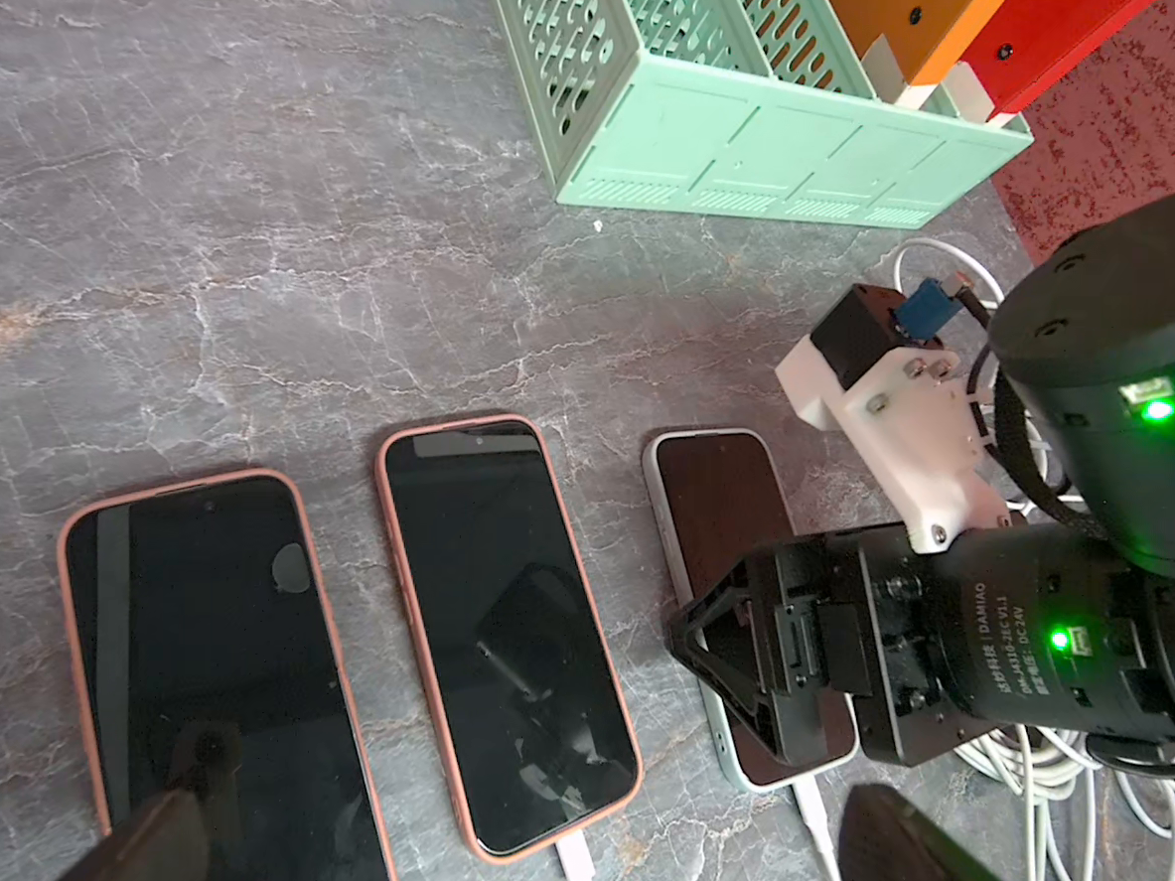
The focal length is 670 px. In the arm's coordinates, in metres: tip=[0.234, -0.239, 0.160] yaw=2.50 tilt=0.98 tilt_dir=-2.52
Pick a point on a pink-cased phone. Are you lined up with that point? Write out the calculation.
Pink-cased phone: pixel (405, 580)
Spot straight below the gripper: (333, 800)
Offset right in the picture: about 0.019 m
Offset up in the picture: about 0.069 m
Picture right, in the arm's axes = (cos(yaw), sin(yaw)) = (cos(2.50), sin(2.50)) = (-0.801, 0.598)
Picture up, in the arm's axes = (-sin(yaw), cos(yaw)) = (-0.598, -0.801)
Move = offset right * picture right + offset up * picture up = 0.019 * (-0.801, 0.598) + 0.069 * (-0.598, -0.801) = (-0.056, -0.044) m
Goal = tip + move = (0.234, -0.239) + (-0.056, -0.044) = (0.178, -0.283) m
Distance to move = sqrt((-0.056)^2 + (-0.044)^2) = 0.071 m
Lined up (within 0.02 m)? 0.071 >= 0.02, so no
